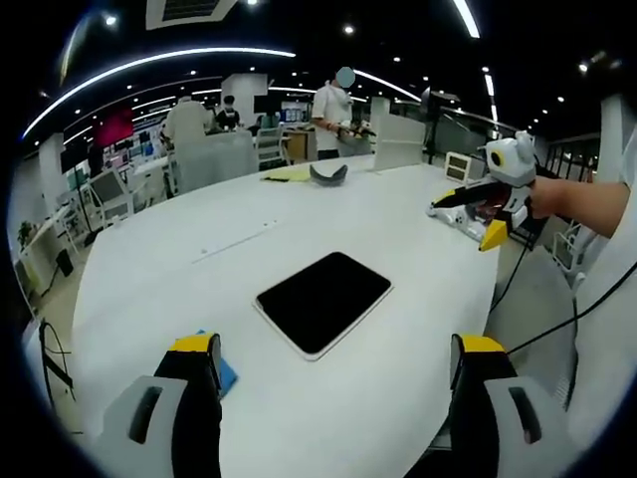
point x=178, y=337 range from camera - 26.8 centimeters
point x=338, y=107 → point x=228, y=305 length - 169.3 centimeters
camera depth of point x=264, y=226 - 58.9 centimeters
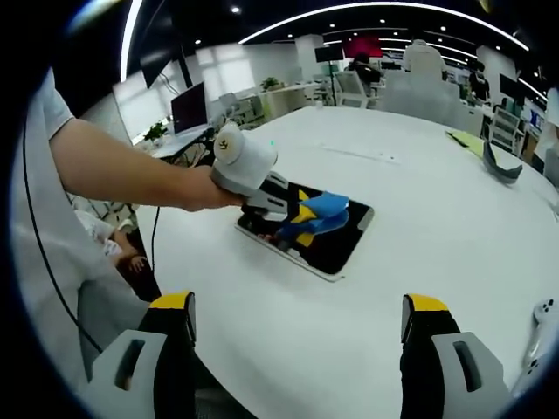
point x=162, y=113 range from camera - 313.4 centimeters
point x=361, y=107 → point x=391, y=153 length - 182.7 centimeters
camera depth of point x=343, y=77 - 165.3 centimeters
